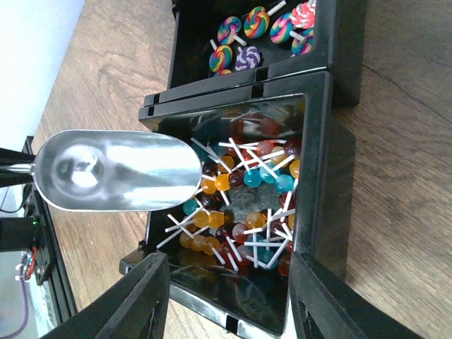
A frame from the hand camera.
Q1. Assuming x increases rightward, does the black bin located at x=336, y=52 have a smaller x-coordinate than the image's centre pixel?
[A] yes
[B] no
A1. [B] no

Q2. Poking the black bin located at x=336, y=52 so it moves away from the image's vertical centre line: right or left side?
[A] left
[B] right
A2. [A] left

